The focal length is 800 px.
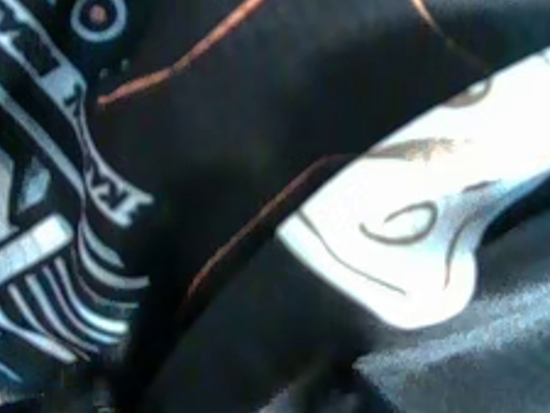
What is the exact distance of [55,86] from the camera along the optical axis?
0.280ft

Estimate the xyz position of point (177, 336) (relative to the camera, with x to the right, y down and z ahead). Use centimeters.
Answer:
(-1.2, 1.5, 9.4)

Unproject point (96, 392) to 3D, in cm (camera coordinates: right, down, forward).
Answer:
(-2.0, 2.0, 8.9)

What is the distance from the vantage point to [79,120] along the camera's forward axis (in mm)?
85

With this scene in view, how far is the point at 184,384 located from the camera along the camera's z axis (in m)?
0.094

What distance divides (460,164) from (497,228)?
0.014 meters

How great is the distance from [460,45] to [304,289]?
1.21 inches

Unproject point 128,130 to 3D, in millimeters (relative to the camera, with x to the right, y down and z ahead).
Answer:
(-16, -8, 83)

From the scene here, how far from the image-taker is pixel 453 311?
91 mm

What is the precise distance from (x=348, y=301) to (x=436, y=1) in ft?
0.107

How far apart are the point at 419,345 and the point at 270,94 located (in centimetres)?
3.6

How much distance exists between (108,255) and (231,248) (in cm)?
1.4

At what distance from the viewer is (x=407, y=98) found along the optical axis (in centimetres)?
8.6

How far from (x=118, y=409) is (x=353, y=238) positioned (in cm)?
3.6

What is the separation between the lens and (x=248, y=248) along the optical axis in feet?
0.289

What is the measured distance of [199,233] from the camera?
89 mm

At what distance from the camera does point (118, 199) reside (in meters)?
0.086

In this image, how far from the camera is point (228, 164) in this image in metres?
0.085
